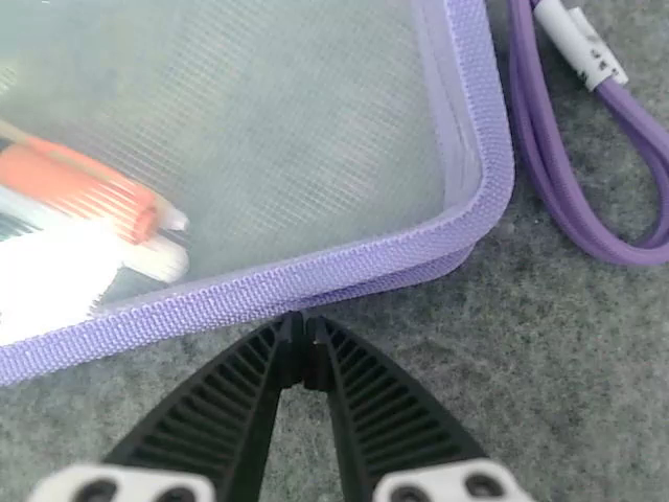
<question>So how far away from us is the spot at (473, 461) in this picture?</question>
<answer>Close to 3.0 inches.</answer>
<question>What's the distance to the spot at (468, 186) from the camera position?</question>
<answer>Around 5.4 inches.</answer>
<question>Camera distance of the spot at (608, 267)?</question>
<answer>The camera is 5.6 inches from the spot at (608, 267).</answer>
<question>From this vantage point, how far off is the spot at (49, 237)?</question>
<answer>That's 5.5 inches.</answer>
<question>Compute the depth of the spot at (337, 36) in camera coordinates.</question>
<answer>The camera is 5.9 inches from the spot at (337, 36).</answer>
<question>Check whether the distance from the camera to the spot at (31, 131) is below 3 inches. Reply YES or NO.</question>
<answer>NO</answer>
